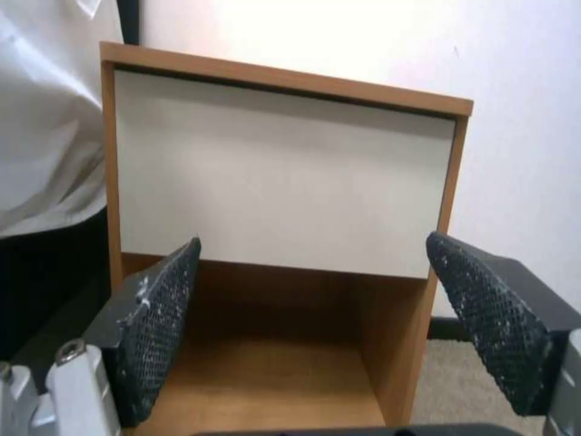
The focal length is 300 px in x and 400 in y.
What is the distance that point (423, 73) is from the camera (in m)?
0.643

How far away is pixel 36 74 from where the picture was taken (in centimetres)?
28.7

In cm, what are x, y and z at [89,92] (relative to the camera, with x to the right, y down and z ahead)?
(-25.7, -12.6, 37.3)

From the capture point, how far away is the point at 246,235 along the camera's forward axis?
0.342 m

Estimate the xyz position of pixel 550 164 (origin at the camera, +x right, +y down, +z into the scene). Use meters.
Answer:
(0.646, -0.111, 0.728)

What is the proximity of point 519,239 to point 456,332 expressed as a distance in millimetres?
246

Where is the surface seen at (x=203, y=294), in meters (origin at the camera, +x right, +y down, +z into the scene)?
(-0.202, 0.123, 0.680)

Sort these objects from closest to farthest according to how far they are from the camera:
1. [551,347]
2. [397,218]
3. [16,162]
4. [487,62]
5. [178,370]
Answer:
[551,347]
[16,162]
[397,218]
[178,370]
[487,62]

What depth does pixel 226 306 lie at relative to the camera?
678 mm

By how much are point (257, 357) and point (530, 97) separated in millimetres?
755

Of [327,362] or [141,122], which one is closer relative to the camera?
[141,122]

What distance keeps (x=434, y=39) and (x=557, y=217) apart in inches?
19.80

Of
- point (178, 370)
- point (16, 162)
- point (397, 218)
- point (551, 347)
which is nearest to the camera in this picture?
point (551, 347)

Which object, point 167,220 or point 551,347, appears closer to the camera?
point 551,347

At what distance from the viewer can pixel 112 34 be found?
1.514 ft

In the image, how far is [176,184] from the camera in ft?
1.060

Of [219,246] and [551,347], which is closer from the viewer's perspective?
[551,347]

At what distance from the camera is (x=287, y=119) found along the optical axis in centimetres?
31.7

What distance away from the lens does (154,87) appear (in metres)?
0.299

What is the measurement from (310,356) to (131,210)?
1.303 ft

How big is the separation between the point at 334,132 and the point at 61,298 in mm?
412

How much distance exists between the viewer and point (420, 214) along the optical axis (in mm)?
354

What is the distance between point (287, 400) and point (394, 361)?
7.16 inches
